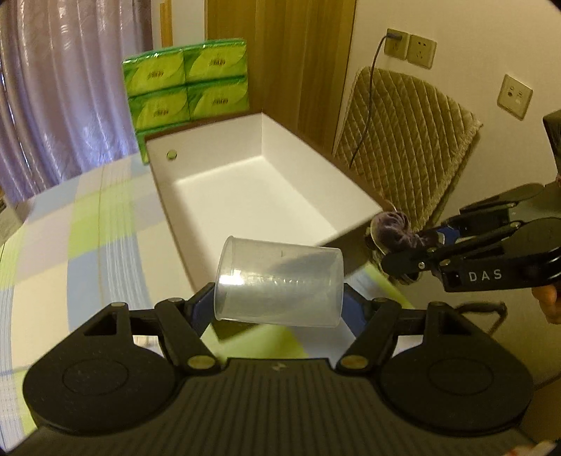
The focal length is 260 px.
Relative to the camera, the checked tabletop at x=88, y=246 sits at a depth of 37.5 centimeters.
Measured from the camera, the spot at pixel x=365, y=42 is 68.4 centimeters away.
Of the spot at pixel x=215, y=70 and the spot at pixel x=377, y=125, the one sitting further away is the spot at pixel x=377, y=125.
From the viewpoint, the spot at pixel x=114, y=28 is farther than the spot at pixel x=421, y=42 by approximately 26.3 centimeters.
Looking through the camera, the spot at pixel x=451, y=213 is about 68.4 centimeters away.
